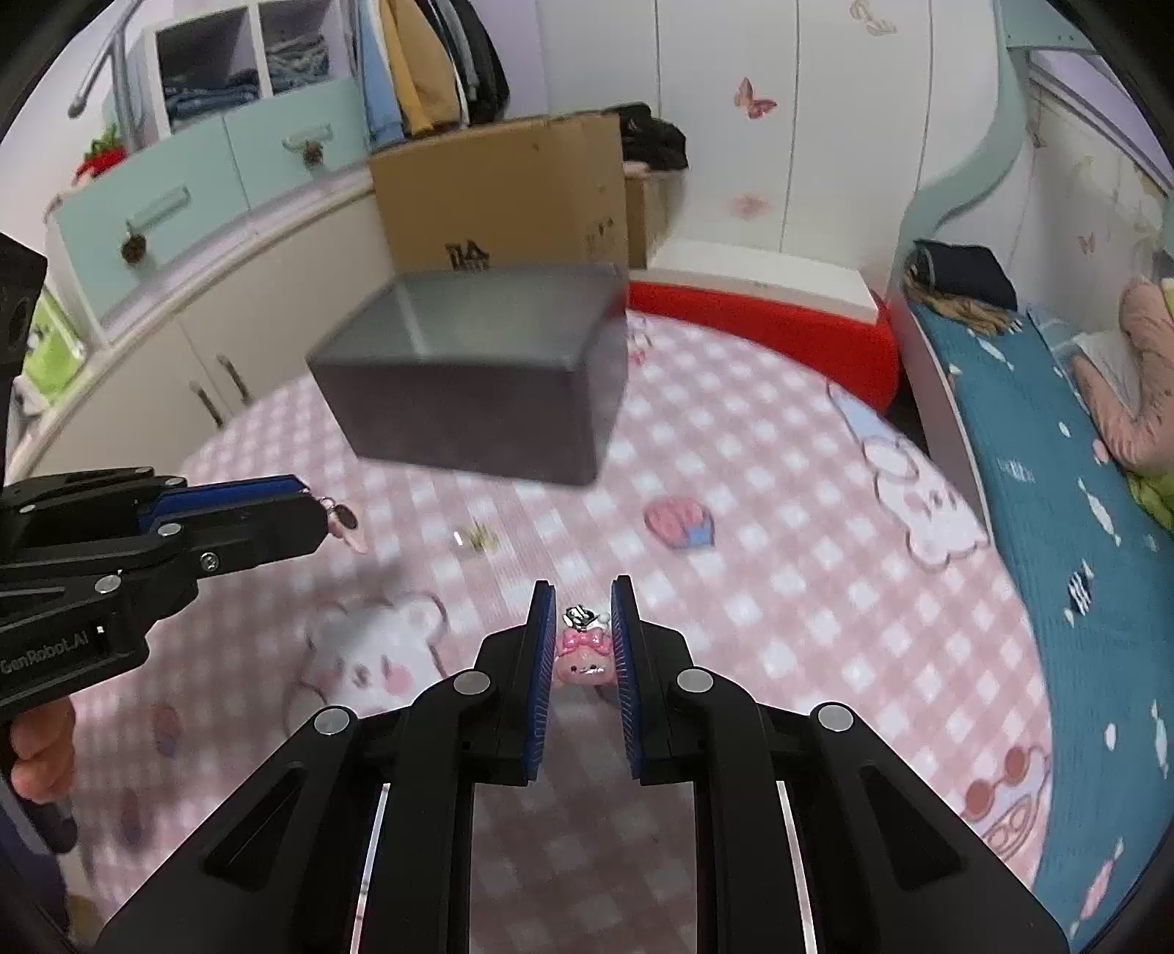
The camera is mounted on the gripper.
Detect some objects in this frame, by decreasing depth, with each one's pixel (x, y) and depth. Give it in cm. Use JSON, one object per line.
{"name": "cardboard box", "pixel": [653, 198], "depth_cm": 105.2}
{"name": "black cloth", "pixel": [651, 140], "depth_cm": 89.9}
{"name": "cardboard box", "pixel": [535, 190], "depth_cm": 66.6}
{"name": "small clear charm", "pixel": [478, 539], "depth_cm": 19.8}
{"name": "gray box", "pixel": [521, 373], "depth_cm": 16.6}

